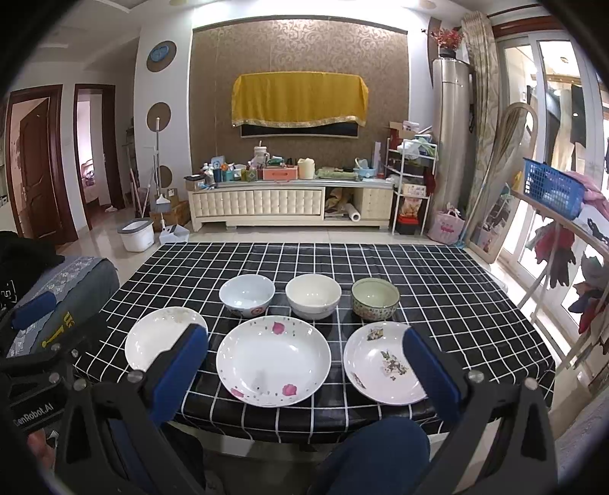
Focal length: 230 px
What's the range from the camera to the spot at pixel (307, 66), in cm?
147.2
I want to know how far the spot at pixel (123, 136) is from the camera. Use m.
2.248
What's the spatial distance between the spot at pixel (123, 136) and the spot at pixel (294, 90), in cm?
270.0
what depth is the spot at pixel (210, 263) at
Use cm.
62.3
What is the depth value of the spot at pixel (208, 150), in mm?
1821
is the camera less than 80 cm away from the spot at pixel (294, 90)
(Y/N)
N
